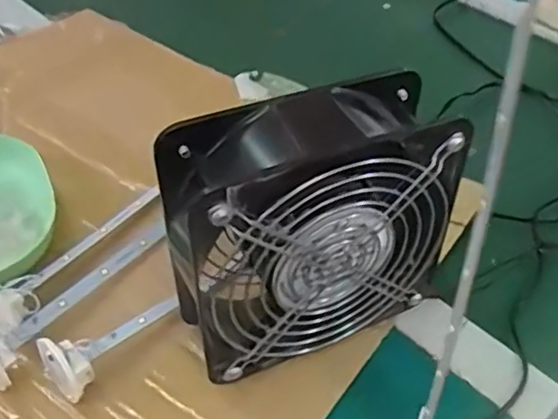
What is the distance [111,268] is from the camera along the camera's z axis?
40.9 centimetres

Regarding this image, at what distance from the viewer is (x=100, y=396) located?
0.35m

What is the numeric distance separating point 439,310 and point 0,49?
478 mm

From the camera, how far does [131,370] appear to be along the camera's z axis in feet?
1.20

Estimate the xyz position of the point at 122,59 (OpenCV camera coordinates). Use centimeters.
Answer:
(-15.7, -15.0, 63.3)

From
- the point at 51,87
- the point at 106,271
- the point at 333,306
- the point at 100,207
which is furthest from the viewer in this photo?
the point at 51,87

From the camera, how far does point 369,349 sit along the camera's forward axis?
1.233ft

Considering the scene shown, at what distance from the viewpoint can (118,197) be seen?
48.2 centimetres

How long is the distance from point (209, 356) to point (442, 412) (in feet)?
0.44

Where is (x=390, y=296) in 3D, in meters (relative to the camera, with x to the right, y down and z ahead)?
(0.066, 0.052, 0.366)

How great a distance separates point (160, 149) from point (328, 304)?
126 millimetres

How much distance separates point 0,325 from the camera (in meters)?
0.37

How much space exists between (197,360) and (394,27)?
0.54 metres

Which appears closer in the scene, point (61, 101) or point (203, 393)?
point (203, 393)

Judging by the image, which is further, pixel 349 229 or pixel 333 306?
pixel 333 306

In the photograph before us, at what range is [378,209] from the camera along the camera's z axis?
30.7cm

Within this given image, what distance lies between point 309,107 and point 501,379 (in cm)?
20.4

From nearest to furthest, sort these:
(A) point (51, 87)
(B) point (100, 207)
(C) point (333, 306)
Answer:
(C) point (333, 306) → (B) point (100, 207) → (A) point (51, 87)

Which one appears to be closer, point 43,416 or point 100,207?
point 43,416

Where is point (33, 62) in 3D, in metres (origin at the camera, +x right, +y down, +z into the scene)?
(-0.235, -0.141, 0.609)

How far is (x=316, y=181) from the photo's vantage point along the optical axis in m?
0.27

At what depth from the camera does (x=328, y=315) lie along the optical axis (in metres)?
0.35

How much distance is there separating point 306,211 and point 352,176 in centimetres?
2.7
